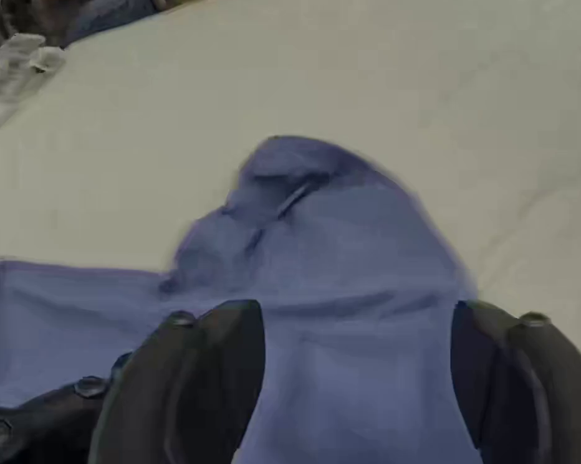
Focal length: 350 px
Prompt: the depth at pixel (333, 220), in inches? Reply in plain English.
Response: Pixel (333, 220) sits about 9.5 inches away.

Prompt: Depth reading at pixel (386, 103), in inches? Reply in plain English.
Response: Roughly 12.4 inches from the viewpoint.

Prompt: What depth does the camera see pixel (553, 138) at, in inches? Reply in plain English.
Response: It's 9.0 inches away.

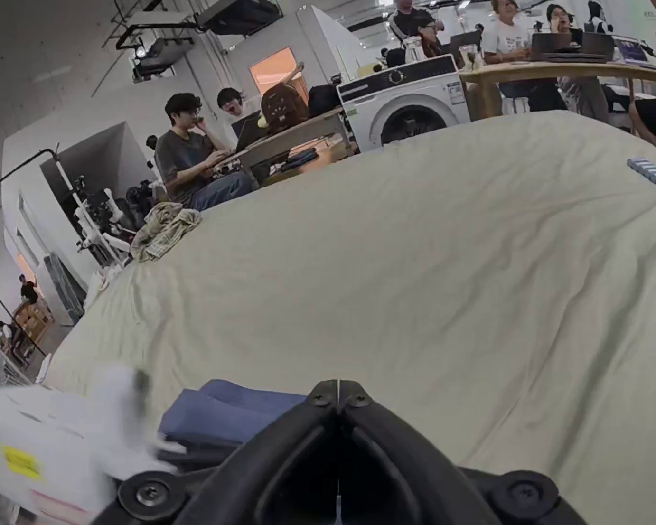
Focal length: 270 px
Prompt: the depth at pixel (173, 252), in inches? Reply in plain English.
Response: Pixel (173, 252) sits about 33.8 inches away.

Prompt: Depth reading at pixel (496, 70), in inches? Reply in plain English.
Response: Roughly 33.2 inches from the viewpoint.

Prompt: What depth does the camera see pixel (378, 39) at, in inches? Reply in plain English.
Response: It's 218.5 inches away.

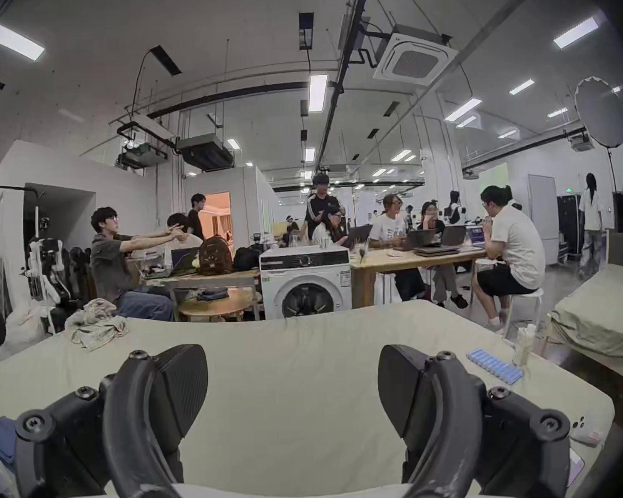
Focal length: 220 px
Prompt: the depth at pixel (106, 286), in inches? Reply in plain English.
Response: Pixel (106, 286) sits about 45.1 inches away.

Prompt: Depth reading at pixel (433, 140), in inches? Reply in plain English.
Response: Roughly 214.1 inches from the viewpoint.

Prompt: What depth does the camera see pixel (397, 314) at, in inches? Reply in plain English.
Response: It's 37.2 inches away.

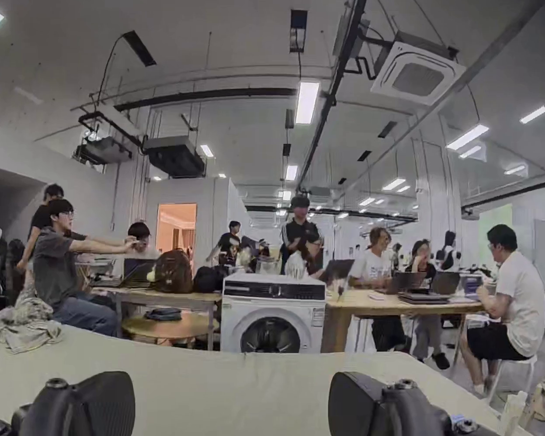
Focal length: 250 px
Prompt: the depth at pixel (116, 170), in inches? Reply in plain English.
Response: Pixel (116, 170) sits about 227.4 inches away.

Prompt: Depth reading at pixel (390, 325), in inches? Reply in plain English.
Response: Roughly 72.2 inches from the viewpoint.

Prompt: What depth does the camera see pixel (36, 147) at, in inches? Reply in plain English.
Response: It's 128.5 inches away.

